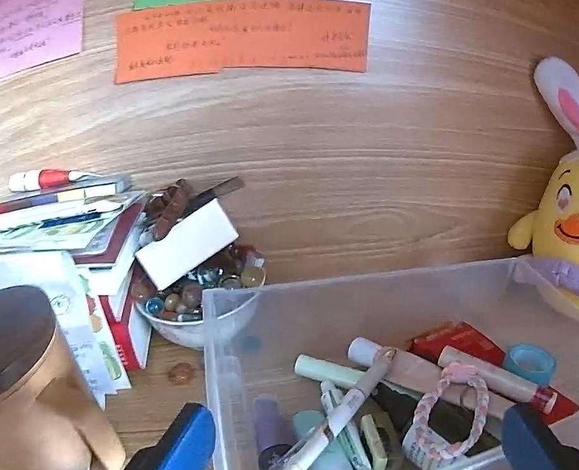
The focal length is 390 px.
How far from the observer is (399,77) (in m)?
0.319

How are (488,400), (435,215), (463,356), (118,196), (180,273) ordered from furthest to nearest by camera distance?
(435,215) → (180,273) → (118,196) → (463,356) → (488,400)

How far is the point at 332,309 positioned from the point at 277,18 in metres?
0.237

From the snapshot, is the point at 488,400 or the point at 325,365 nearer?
the point at 488,400

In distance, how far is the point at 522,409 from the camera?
87 mm

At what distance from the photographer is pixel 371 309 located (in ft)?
0.907

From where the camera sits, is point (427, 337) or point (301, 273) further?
point (301, 273)

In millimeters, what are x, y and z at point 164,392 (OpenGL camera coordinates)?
(-100, -115, -268)

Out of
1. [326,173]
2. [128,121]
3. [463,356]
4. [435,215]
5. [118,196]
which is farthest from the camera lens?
[435,215]

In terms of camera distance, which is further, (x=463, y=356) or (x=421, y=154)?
(x=421, y=154)

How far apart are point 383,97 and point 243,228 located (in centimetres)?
17.2

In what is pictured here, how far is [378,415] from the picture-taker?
0.696 ft

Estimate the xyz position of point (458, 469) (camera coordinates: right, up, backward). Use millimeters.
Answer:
(67, -95, -126)

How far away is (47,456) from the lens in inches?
6.11

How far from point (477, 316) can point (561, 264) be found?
0.092 m

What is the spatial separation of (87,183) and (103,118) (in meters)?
0.058

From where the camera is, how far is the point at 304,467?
17.0 centimetres

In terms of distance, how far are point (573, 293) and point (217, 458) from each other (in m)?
0.314

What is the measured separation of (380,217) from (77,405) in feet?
1.012

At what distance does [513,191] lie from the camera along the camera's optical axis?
0.382m

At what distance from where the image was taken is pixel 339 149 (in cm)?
34.1

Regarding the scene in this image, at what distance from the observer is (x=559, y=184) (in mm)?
320

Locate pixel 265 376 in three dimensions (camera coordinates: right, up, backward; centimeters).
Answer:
(-2.0, -10.4, -27.5)
